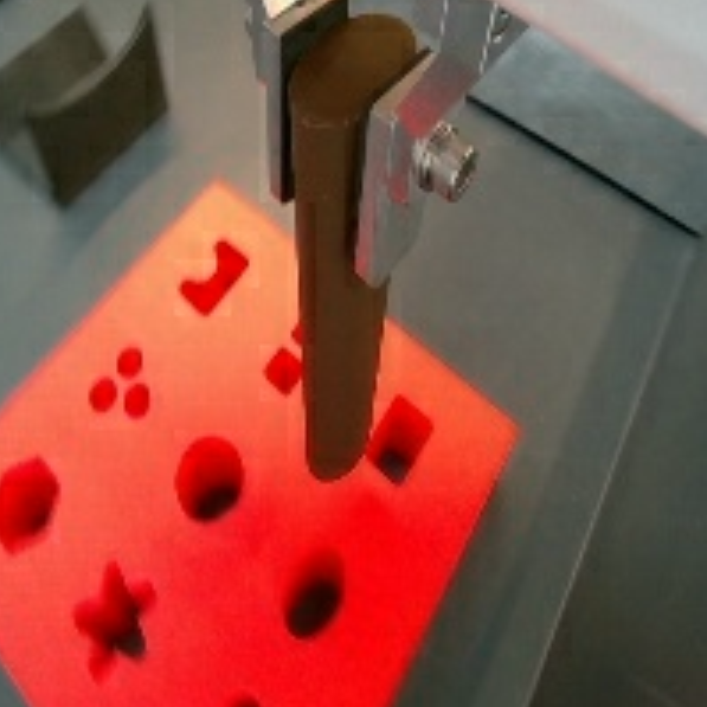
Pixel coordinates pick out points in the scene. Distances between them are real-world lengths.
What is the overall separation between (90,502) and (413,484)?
0.166 metres

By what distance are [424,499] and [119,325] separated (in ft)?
0.622

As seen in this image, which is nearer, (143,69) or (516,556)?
(516,556)

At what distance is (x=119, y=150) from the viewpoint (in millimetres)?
441

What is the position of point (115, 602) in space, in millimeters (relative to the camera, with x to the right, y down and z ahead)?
(-118, 93, 270)

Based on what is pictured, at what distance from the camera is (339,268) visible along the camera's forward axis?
0.462ft

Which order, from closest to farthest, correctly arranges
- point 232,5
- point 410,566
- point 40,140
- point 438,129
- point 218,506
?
point 438,129 → point 410,566 → point 218,506 → point 40,140 → point 232,5

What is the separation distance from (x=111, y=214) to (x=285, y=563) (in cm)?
26.5

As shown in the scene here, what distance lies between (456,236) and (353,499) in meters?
0.204

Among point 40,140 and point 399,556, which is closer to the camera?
point 399,556

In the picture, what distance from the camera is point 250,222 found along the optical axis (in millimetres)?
358

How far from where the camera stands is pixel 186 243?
0.348 meters

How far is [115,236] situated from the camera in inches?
16.09

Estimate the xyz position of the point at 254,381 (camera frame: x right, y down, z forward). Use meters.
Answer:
(-0.056, 0.012, 0.311)

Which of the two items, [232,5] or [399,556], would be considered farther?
[232,5]

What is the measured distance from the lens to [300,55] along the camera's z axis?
124 mm

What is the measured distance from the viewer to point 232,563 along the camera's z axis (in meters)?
0.270

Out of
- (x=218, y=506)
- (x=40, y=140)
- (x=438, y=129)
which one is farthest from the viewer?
(x=40, y=140)

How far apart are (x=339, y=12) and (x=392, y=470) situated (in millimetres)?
242

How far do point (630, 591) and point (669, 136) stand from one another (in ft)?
0.927

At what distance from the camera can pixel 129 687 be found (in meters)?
0.243

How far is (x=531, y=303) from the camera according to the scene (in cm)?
40.9

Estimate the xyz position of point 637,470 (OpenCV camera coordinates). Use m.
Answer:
(0.163, 0.050, 0.337)
